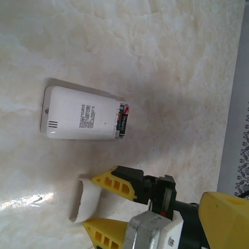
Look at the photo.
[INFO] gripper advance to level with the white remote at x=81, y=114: 5 in
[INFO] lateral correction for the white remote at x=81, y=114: left
